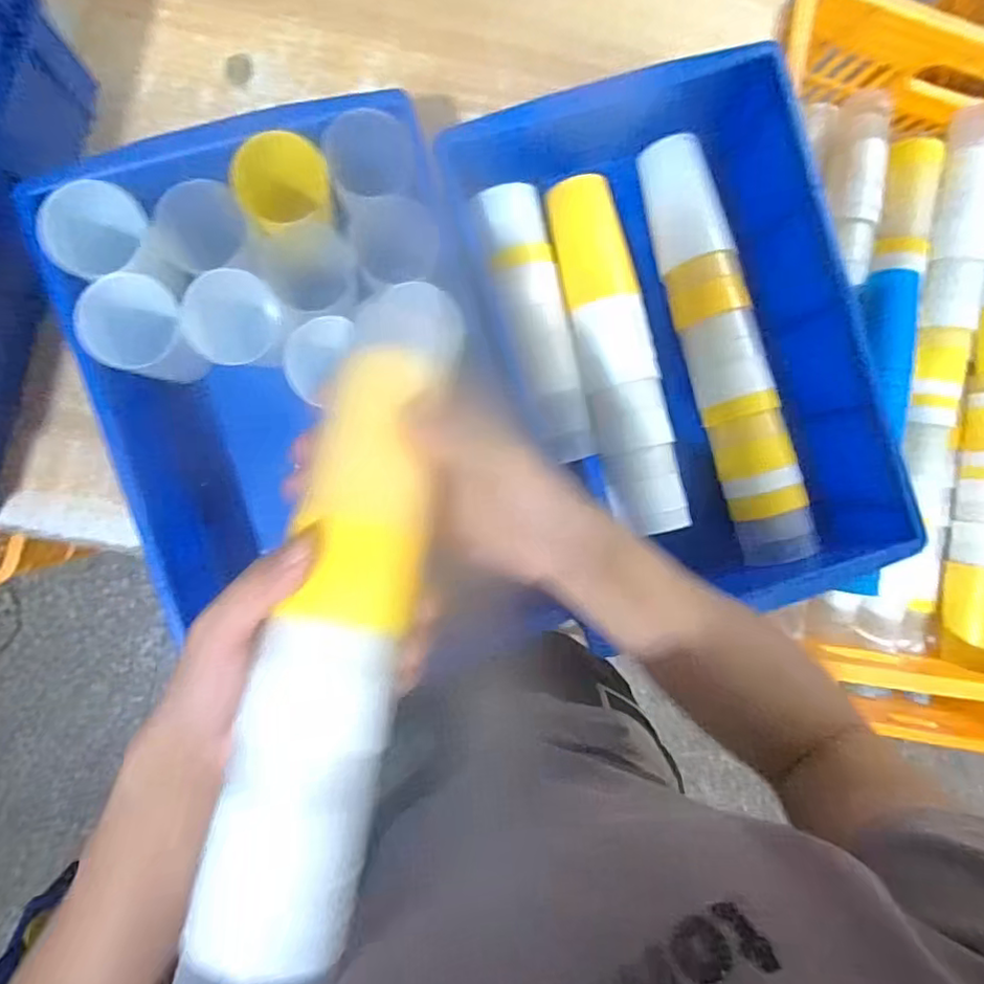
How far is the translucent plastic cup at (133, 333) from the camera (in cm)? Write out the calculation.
Edges: (78, 299), (208, 370)
Real span ~ 10.9 cm
Apparent span = sqrt((208 - 78)**2 + (370 - 299)**2) = 148 px
Focal length ~ 620 px
Depth = focal length * real span / apparent span = 620 * 10.9 / 148 = 45.7 cm
